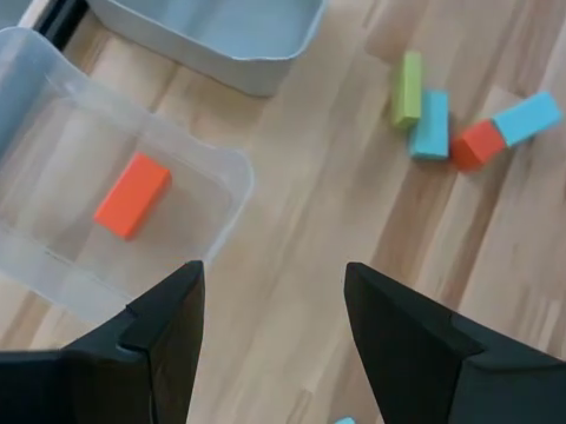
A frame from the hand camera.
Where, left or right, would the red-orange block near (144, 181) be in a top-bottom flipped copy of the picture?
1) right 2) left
2) left
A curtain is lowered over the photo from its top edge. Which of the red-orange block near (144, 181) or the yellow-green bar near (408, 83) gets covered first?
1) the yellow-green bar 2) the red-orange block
1) the yellow-green bar
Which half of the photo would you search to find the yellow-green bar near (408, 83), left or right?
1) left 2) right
2) right
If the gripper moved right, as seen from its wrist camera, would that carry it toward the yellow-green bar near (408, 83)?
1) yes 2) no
1) yes
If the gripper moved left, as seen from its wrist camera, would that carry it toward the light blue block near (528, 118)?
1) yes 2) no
2) no
